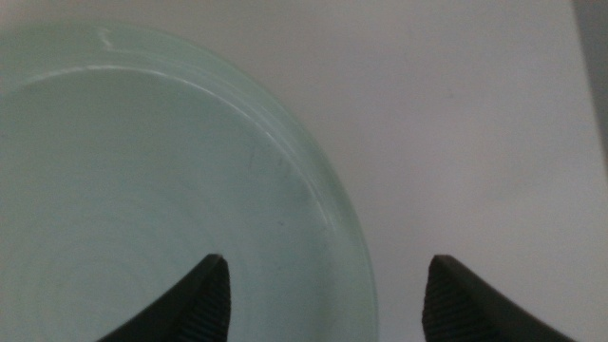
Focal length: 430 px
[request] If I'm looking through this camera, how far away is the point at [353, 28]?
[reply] 14.8cm
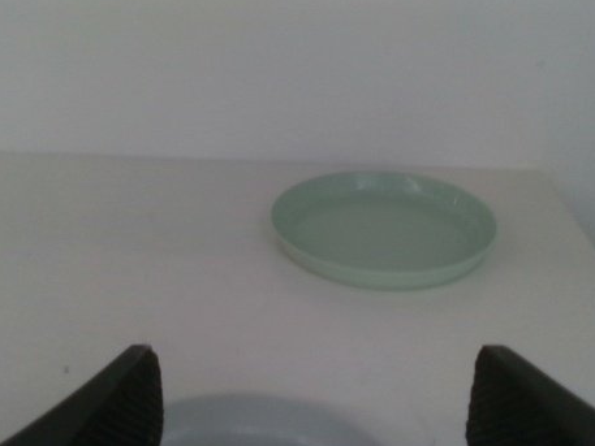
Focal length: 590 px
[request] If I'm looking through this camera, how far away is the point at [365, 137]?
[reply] 63.0cm
